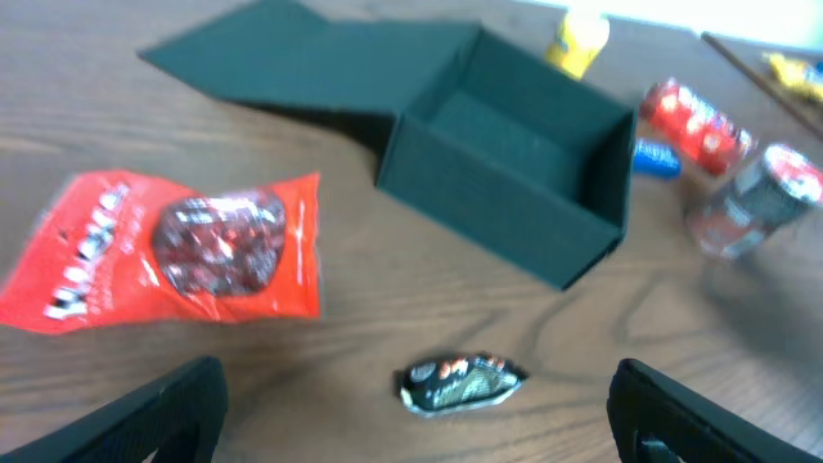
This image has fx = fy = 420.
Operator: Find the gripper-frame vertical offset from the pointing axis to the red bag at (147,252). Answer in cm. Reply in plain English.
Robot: The TCP, moving up or down in the gripper frame to center on the red bag at (147,252), needs to go 3.9cm down.
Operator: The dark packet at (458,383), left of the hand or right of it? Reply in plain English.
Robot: In this image, the dark packet at (458,383) sits on the gripper's right.
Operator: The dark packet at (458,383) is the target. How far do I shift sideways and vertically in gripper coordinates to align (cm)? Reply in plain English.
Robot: To line the gripper up with the dark packet at (458,383) in its own frame, it should move 2.7cm right and 12.0cm down.
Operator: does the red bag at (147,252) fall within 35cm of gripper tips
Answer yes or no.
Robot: yes
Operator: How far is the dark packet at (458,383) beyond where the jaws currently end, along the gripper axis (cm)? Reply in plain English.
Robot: Ignoring sideways offset, the dark packet at (458,383) is ahead of the fingertips along the gripper's axis by 11.5cm.
